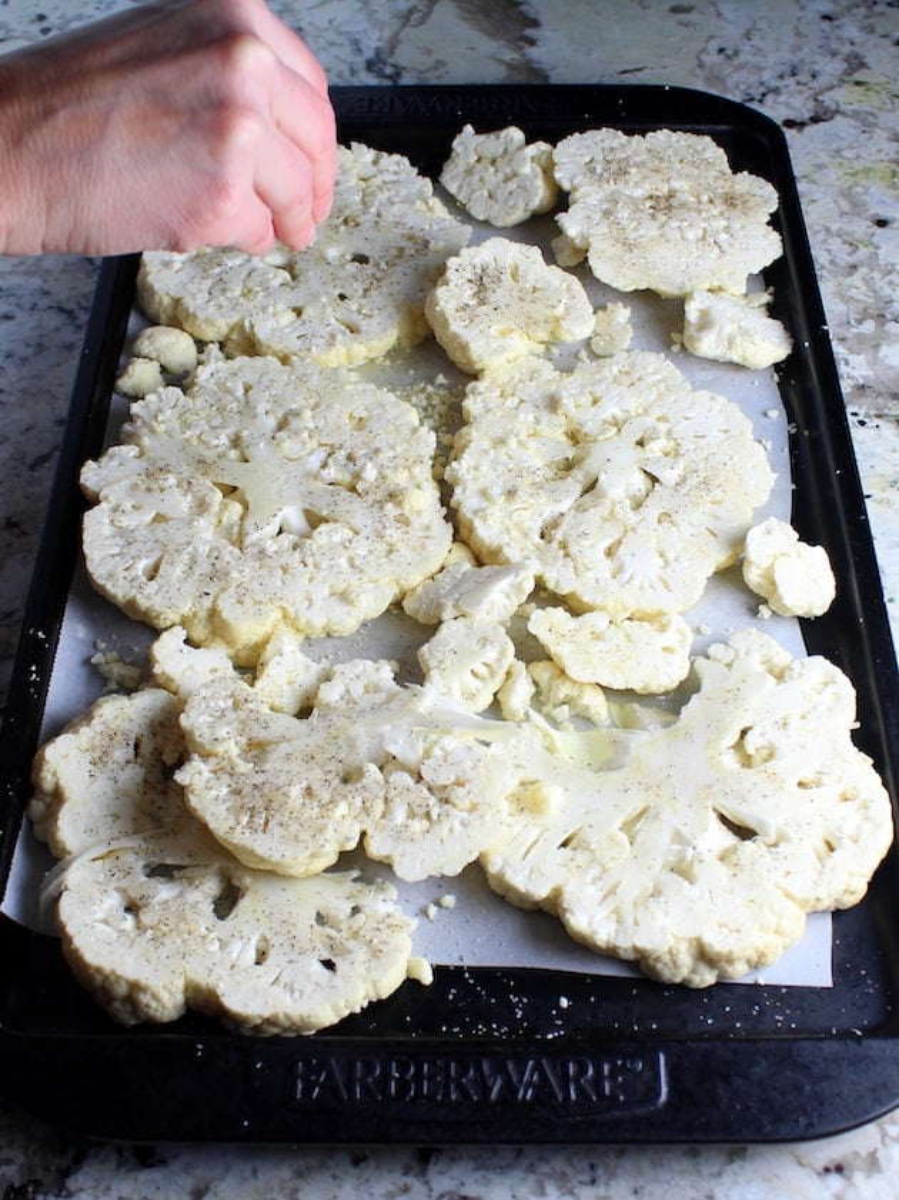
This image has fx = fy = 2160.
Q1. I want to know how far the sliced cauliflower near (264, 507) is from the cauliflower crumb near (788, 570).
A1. 0.185 m

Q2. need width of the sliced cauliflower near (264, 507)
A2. 0.126 m

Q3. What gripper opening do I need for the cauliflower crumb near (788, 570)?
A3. 0.027 m

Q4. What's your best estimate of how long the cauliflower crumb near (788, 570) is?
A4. 0.039 m

